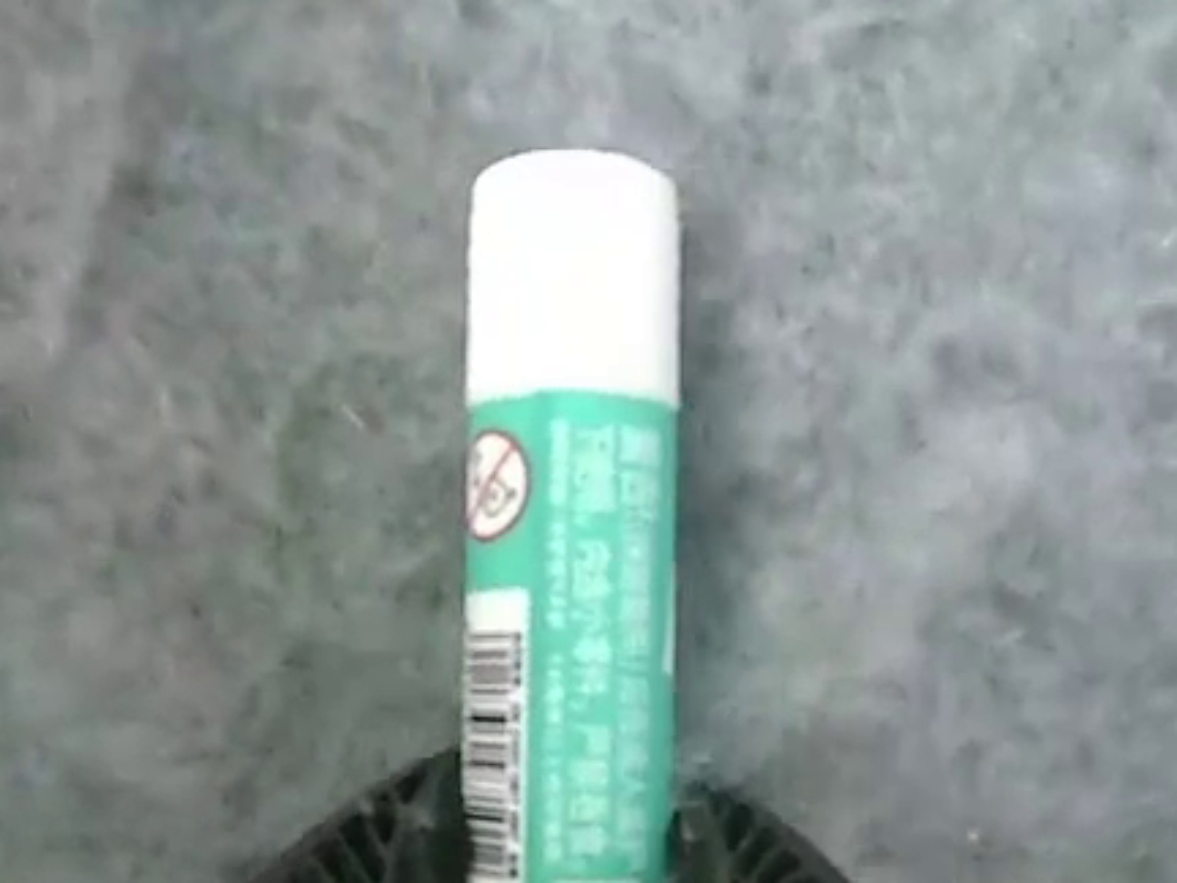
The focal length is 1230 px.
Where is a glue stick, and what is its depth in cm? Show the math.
Position in the image: (573, 230)
Edges: (467, 617), (672, 619)
Apparent span = √((672 - 467)² + (619 - 617)²) = 205 px
Actual span ≈ 2.1 cm
Depth = focal length × actual span / apparent span = 1230 × 2.1 / 205 = 12.6 cm
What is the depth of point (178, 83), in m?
0.134
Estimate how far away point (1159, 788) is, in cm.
12.7
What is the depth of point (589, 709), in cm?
11.6
